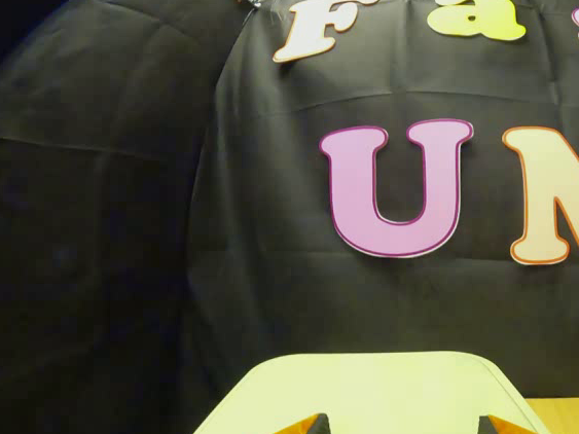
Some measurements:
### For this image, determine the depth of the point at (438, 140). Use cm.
56.0

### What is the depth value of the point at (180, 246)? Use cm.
76.0

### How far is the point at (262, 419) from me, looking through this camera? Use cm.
16.1

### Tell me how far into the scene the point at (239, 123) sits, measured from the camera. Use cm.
81.8

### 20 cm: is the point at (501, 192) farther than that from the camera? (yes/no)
yes

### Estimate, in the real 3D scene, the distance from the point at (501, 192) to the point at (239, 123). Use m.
0.638

